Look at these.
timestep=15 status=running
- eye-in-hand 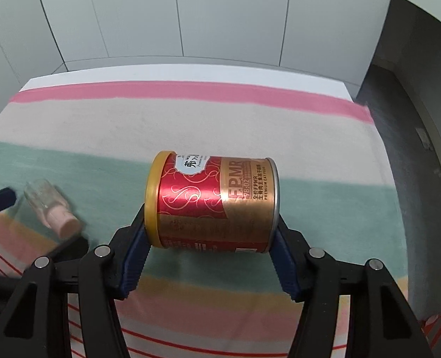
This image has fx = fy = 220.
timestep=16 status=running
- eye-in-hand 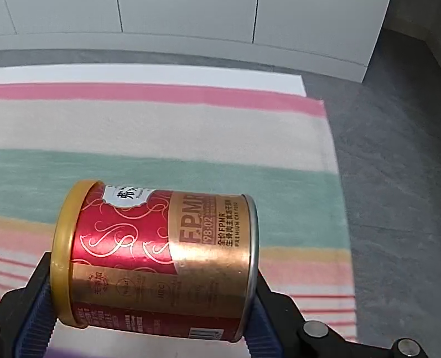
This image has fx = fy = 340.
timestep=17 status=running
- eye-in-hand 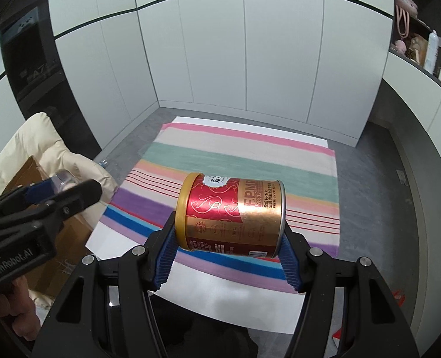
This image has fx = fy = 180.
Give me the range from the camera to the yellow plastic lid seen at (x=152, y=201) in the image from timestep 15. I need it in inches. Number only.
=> 3.9
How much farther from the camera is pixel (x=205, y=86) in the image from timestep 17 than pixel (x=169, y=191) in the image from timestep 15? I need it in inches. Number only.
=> 46.6
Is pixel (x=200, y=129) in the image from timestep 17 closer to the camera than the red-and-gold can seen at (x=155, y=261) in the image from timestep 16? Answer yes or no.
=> No.
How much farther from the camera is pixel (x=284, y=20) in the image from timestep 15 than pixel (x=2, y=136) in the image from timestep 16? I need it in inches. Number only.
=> 13.7
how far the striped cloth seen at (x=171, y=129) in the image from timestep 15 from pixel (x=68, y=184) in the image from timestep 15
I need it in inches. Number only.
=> 4.3
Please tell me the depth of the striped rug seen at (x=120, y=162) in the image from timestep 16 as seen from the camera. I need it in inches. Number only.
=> 12.9
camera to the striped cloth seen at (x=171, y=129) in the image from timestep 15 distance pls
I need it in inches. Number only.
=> 7.5
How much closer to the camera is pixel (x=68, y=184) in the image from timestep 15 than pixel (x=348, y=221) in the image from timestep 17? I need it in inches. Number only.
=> 24.4
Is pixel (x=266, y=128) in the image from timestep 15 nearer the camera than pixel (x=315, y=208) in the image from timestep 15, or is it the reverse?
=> pixel (x=315, y=208) in the image from timestep 15
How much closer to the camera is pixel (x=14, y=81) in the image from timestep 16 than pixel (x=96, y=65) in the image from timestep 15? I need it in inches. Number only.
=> 25.5
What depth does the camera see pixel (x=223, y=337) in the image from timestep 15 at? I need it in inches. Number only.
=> 4.3
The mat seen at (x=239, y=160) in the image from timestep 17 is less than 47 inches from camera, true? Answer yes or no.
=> Yes.
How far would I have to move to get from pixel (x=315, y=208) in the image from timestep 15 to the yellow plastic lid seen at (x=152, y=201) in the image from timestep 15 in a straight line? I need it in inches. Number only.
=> 4.6
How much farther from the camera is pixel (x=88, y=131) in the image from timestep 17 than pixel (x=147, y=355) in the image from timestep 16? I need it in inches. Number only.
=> 31.4
